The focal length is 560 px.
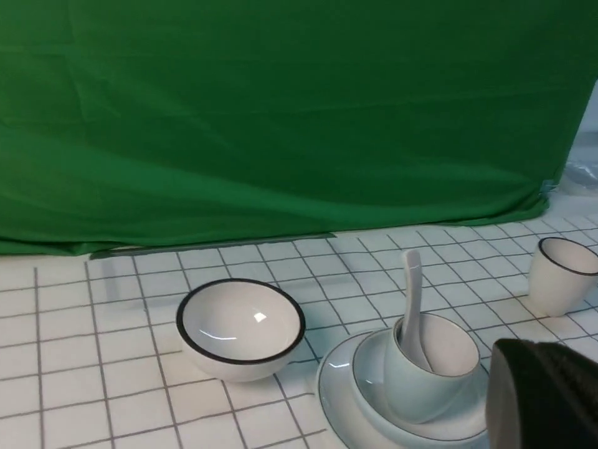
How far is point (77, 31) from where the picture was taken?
0.521 meters

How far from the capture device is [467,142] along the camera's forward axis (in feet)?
2.496

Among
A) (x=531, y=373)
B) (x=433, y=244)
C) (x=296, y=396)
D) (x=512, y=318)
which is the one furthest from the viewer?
(x=433, y=244)

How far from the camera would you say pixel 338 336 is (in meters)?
0.574

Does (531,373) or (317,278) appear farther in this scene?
(317,278)

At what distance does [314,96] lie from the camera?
0.641m

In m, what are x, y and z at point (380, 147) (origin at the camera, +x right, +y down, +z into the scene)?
(0.103, -0.098, 0.712)

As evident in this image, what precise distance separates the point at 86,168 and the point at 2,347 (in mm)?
190

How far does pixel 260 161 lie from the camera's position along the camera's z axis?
2.164ft

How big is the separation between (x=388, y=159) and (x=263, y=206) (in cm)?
17.6

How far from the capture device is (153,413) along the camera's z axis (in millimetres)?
461

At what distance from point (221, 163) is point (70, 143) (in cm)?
15.6

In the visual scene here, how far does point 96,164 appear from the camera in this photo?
58.9 centimetres

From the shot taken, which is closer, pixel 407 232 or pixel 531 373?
pixel 531 373

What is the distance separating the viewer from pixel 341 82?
25.30 inches

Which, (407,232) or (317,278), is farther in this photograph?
(407,232)

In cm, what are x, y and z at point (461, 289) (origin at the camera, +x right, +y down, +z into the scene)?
(19.9, 8.0, 67.9)

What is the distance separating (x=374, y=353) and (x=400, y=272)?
204 mm

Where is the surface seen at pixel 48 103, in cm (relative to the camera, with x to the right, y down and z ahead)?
(-23.6, -11.4, 54.5)

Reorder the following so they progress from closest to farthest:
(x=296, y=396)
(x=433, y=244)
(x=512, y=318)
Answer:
1. (x=296, y=396)
2. (x=512, y=318)
3. (x=433, y=244)

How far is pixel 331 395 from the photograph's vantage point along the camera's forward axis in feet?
1.585

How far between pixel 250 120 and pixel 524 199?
18.70 inches

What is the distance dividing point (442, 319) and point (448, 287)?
0.203 meters
